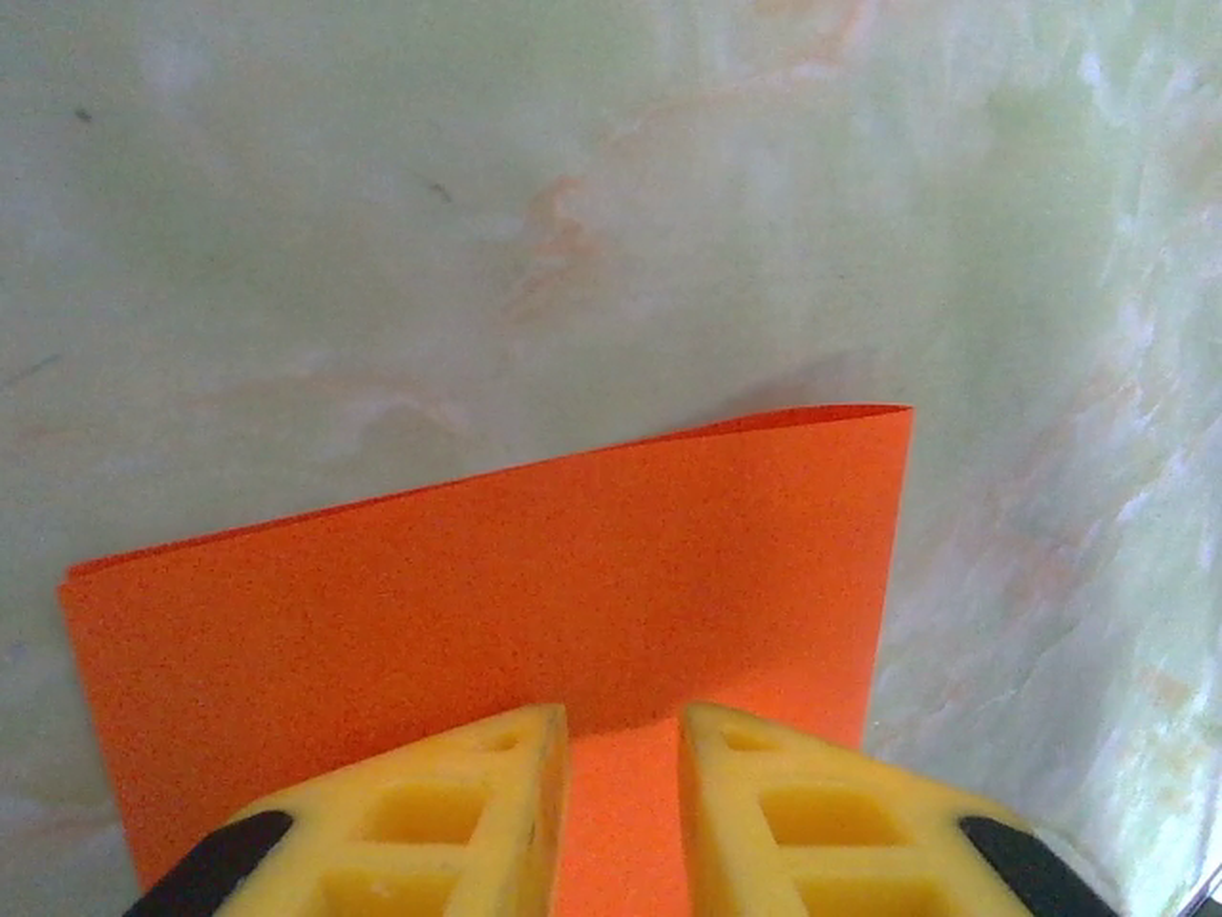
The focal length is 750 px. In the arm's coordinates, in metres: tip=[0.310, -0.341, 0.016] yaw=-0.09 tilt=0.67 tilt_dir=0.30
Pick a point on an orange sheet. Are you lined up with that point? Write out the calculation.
Orange sheet: at (631, 581)
Spot straight below the gripper: (619, 692)
Offset right in the picture: about 0.001 m
Offset up in the picture: about 0.016 m
Picture right, in the arm's axes = (cos(yaw), sin(yaw)) = (cos(-0.09), sin(-0.09)) = (0.996, -0.090)
Picture up, in the arm's axes = (-sin(yaw), cos(yaw)) = (0.090, 0.996)
Move = offset right * picture right + offset up * picture up = 0.001 * (0.996, -0.090) + 0.016 * (0.090, 0.996) = (0.002, 0.016) m
New position = tip + move = (0.310, -0.341) + (0.002, 0.016) = (0.312, -0.325) m
Distance to move = sqrt(0.002^2 + 0.016^2) = 0.016 m
Lined up (within 0.02 m)? 0.016 < 0.02, so yes
